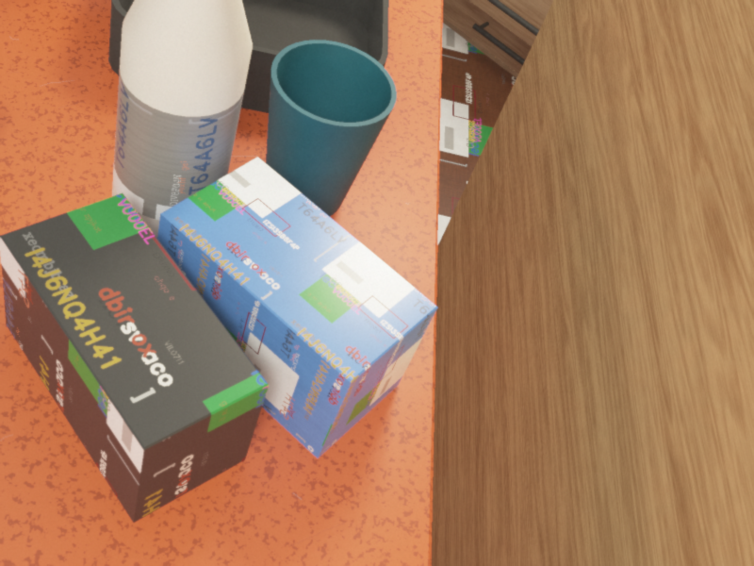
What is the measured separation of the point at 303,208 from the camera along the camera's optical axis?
479mm

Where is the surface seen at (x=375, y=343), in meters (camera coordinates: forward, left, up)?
(0.437, 0.001, -0.028)

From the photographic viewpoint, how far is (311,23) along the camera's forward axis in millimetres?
695

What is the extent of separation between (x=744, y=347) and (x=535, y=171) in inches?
15.25

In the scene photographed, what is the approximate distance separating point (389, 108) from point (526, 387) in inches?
10.89

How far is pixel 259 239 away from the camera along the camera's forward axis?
459mm

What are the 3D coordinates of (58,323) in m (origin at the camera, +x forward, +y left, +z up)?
(0.404, 0.137, -0.017)

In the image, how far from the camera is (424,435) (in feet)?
1.65

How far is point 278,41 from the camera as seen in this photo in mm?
672

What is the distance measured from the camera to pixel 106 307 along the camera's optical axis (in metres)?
0.41

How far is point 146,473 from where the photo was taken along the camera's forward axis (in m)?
0.40

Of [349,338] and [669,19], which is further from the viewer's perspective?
[669,19]

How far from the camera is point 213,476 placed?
454 mm

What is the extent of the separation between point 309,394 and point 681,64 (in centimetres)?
30.2

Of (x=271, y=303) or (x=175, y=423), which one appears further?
(x=271, y=303)

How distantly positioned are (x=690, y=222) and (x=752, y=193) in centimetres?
5.8
